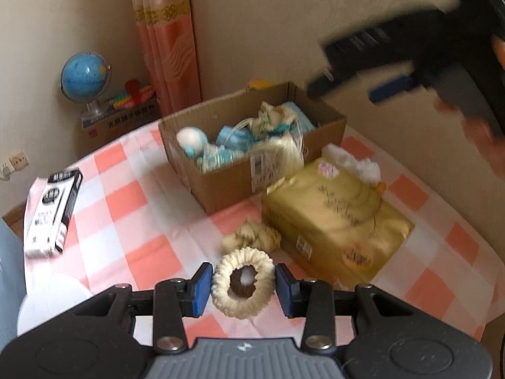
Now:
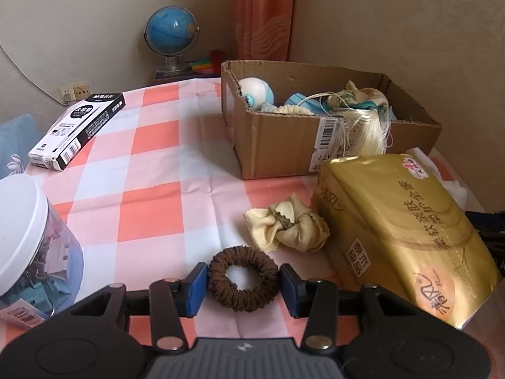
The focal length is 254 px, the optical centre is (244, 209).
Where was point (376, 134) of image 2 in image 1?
[293, 154]
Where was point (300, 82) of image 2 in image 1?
[223, 116]
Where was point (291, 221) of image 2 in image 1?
[253, 237]
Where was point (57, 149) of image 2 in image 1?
[50, 238]
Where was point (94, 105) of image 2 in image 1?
[59, 187]
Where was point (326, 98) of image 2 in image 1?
[248, 125]
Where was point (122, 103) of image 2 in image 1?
[81, 176]
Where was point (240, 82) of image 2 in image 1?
[177, 136]
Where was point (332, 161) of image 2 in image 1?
[268, 190]
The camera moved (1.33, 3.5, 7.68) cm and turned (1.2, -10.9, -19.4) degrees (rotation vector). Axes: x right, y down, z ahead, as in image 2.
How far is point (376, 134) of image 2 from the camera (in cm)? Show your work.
Match in image 1: (293, 154)
Lens distortion: too large to triangulate
Estimated depth ≈ 17.7 cm
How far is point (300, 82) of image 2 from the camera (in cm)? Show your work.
Match in image 1: (223, 116)
Lens distortion: too large to triangulate
Estimated depth ≈ 28.4 cm
